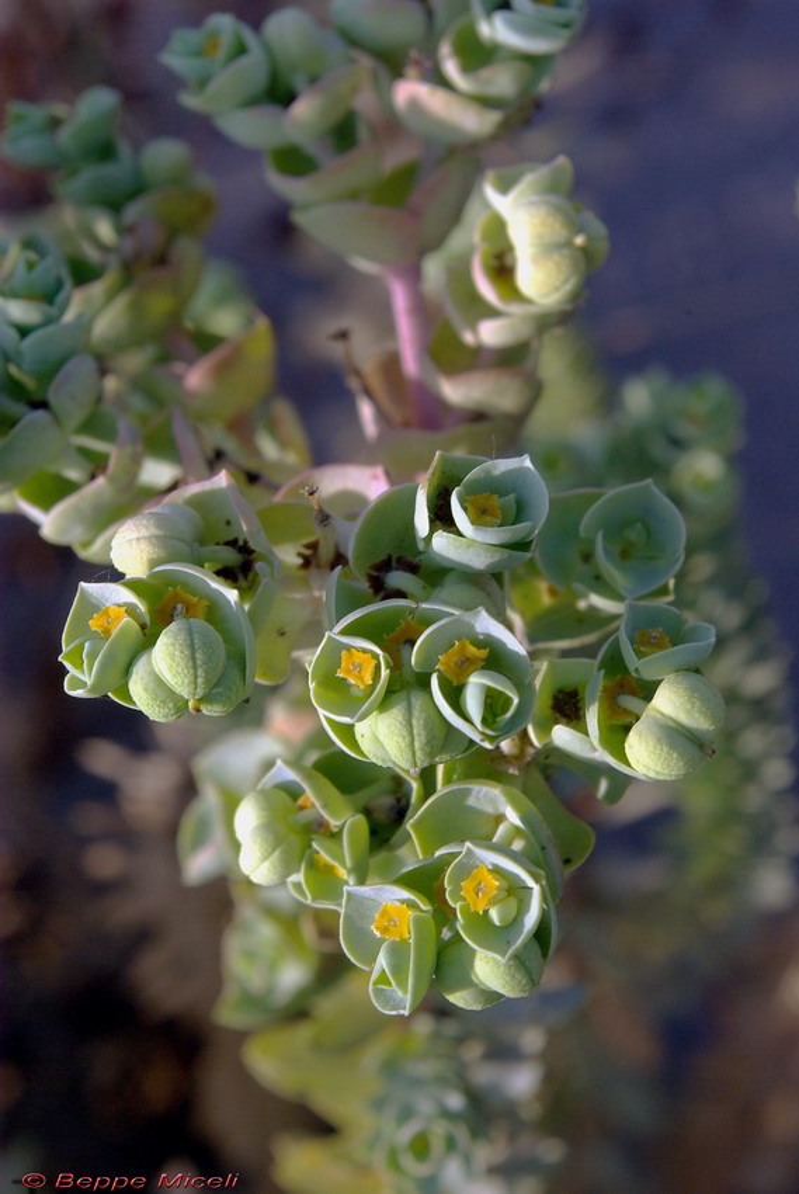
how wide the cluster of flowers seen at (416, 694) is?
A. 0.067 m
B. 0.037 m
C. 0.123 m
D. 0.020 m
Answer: B
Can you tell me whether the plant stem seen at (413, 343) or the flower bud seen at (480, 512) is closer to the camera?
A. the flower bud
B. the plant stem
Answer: A
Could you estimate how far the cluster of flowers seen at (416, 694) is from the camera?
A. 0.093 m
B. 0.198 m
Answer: A
